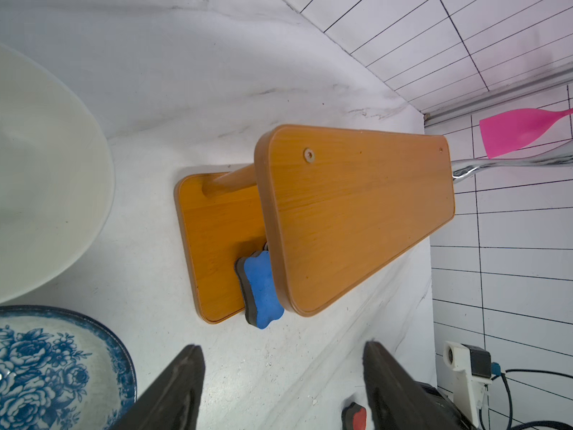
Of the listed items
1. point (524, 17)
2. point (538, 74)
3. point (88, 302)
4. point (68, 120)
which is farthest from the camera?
point (538, 74)

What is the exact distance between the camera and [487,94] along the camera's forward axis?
60.9cm

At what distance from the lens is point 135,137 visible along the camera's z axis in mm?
201

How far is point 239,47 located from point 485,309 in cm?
75.8

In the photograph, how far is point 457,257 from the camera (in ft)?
2.185

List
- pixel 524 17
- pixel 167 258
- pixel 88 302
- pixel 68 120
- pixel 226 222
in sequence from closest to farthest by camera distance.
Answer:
pixel 68 120 → pixel 88 302 → pixel 167 258 → pixel 226 222 → pixel 524 17

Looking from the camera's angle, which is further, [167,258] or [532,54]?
[532,54]

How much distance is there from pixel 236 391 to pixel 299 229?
21.8 centimetres

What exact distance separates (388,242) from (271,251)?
0.111m

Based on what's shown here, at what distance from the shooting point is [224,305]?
0.239 metres

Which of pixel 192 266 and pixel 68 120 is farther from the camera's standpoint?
pixel 192 266

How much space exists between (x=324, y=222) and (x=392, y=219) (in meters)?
0.085

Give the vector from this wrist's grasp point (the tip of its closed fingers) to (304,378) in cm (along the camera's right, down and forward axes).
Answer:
(2.9, 15.4, 22.8)

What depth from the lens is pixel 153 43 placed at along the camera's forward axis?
215 mm

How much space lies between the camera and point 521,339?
57.0 centimetres

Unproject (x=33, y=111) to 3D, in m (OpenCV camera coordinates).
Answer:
(-0.143, -0.054, 0.129)

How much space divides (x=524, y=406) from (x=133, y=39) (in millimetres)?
931

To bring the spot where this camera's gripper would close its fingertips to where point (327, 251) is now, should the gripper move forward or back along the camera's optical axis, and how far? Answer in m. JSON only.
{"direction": "forward", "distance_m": 0.047}

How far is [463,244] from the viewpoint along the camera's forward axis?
659 mm

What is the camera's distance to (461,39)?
1.477ft

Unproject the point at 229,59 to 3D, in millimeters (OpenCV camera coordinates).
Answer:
(-65, -164, 270)

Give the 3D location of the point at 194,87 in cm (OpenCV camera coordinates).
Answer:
(-9.3, -12.0, 23.9)

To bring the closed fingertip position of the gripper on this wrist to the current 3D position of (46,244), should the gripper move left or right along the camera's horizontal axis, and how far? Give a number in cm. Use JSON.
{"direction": "left", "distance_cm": 13.9}

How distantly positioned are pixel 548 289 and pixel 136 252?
30.70 inches

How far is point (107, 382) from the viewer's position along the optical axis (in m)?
0.153

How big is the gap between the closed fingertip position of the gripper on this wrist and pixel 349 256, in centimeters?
8.0

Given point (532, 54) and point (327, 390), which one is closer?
point (327, 390)
